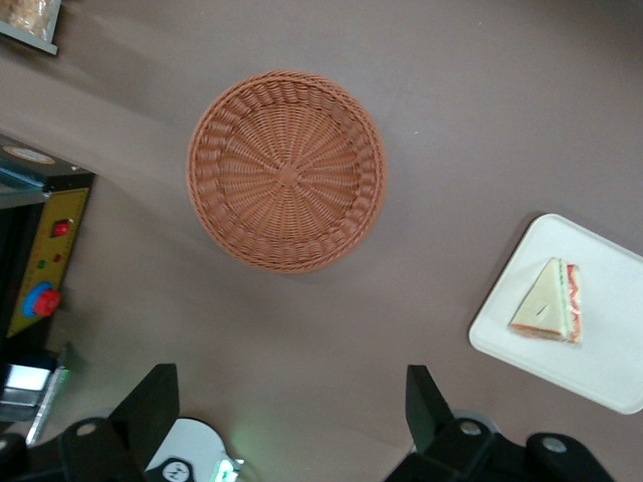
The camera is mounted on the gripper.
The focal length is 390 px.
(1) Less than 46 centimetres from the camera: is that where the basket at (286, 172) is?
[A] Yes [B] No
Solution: [B]
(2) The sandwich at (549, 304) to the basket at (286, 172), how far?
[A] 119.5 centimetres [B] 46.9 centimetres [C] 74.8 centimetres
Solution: [B]
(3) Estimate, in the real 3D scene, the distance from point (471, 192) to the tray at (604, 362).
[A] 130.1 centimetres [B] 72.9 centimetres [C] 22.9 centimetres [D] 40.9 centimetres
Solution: [D]
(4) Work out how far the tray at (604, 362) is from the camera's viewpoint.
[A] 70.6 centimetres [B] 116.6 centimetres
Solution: [A]
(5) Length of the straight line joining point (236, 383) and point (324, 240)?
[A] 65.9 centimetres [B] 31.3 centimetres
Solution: [B]
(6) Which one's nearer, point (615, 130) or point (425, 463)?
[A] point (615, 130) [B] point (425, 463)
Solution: [B]
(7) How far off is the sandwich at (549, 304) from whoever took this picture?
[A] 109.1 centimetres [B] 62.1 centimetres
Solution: [B]
